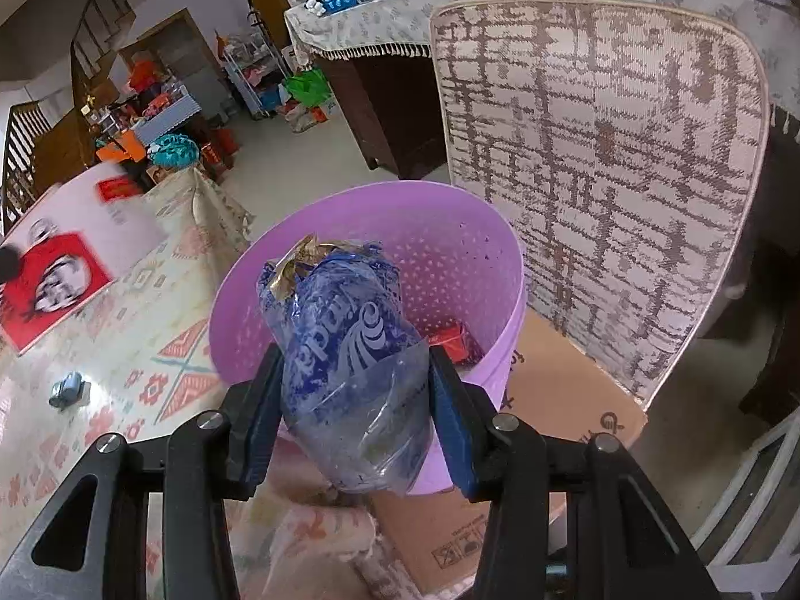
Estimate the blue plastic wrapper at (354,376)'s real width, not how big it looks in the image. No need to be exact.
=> 0.04 meters
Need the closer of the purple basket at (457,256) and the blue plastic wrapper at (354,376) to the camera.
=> the blue plastic wrapper
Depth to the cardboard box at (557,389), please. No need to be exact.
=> 0.34 meters
